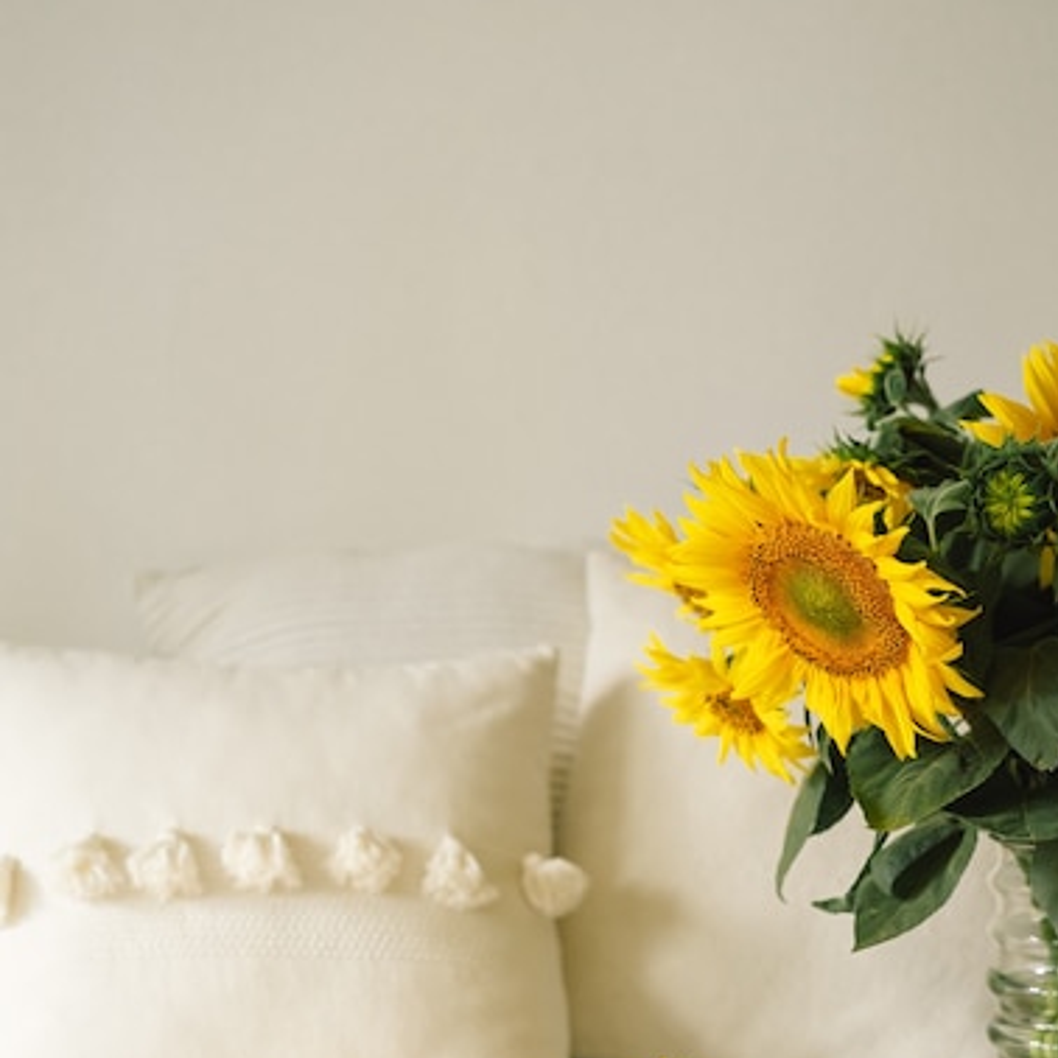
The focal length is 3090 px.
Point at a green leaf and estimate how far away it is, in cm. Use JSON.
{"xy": [919, 773], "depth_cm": 144.6}
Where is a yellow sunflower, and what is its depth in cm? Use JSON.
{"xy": [824, 600], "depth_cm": 140.3}
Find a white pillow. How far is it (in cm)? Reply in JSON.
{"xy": [729, 922], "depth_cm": 199.6}
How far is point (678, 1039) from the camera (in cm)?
201.2
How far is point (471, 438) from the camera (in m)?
2.471
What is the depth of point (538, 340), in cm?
245.8
